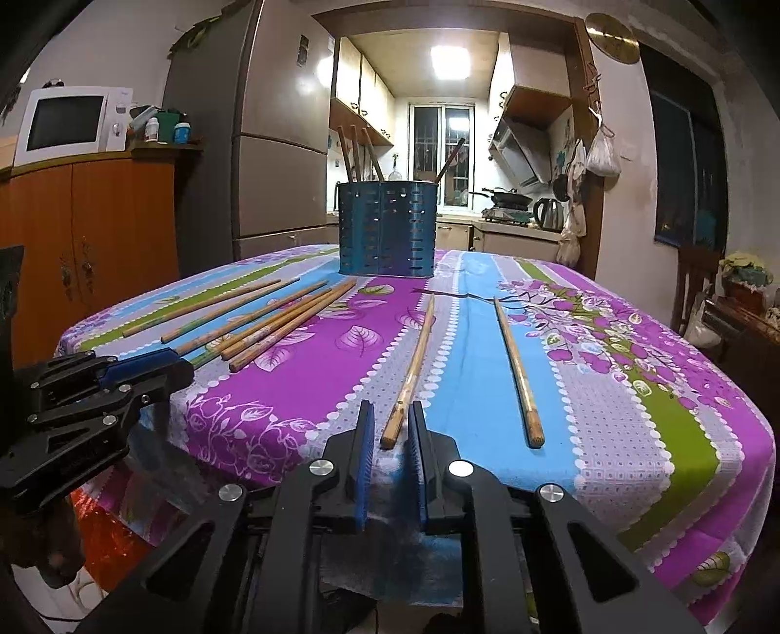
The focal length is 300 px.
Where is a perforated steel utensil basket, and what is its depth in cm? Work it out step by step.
Location: (385, 221)
Opposite edges: (339, 226), (435, 229)
Apparent size = sqrt((435 - 339)^2 + (229 - 226)^2) = 96 px
Physical size: about 14.1 cm
Depth = focal length * physical size / apparent size = 300 * 14.1 / 96 = 44.1 cm
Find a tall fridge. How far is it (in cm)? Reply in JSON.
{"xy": [269, 177], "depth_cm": 88.3}
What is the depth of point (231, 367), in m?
0.169
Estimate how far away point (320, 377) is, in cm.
16.9
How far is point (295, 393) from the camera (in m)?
0.152
